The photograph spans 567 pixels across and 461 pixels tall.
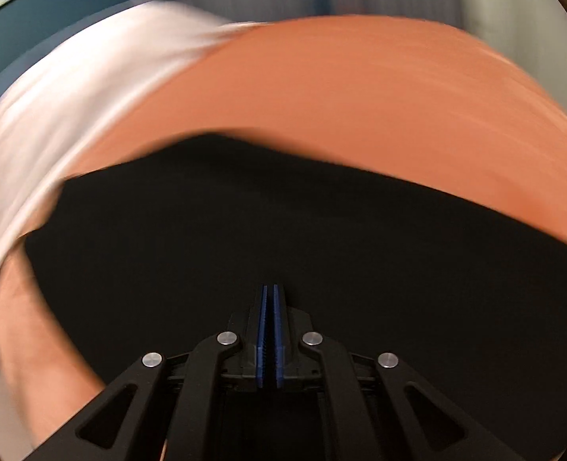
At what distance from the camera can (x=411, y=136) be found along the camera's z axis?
0.23m

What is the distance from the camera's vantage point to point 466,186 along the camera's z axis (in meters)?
0.17

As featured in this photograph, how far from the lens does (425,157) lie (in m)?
0.21

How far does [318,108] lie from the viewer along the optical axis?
311 millimetres

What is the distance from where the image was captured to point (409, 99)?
284 mm

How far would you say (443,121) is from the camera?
0.23 metres

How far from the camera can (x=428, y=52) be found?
42.6 cm
